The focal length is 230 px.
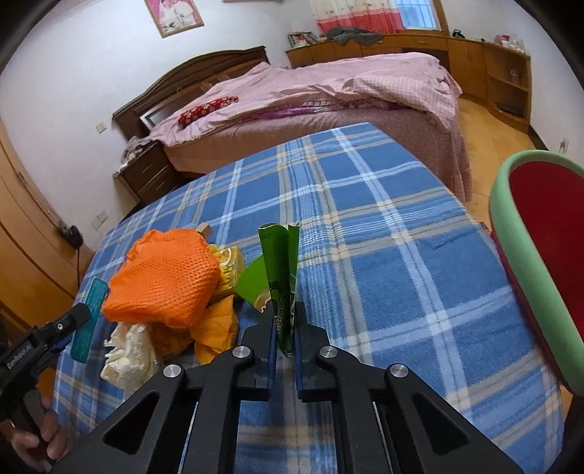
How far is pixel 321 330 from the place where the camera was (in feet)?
0.303

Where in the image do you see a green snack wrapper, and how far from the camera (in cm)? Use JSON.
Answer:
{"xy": [281, 270], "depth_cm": 9.6}

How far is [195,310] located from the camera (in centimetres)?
12.4

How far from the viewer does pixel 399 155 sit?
207 mm

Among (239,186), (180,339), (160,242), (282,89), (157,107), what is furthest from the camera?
(157,107)

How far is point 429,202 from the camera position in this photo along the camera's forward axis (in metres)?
0.155

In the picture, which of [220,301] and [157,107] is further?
[157,107]

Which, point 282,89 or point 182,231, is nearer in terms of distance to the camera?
point 182,231

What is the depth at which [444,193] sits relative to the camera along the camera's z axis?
6.09 inches

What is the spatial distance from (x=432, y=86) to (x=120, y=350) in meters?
0.877

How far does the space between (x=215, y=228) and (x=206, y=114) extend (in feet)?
4.631

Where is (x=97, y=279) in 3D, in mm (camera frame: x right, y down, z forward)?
(-188, 29, 164)

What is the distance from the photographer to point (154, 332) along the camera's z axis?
128 millimetres

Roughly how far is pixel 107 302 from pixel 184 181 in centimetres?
186.7

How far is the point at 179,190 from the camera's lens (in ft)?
1.131

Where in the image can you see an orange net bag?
[164,276]

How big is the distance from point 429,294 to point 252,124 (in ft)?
3.281

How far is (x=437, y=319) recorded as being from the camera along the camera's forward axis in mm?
101

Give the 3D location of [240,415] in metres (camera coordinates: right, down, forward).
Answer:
(-0.027, 0.096, 0.103)
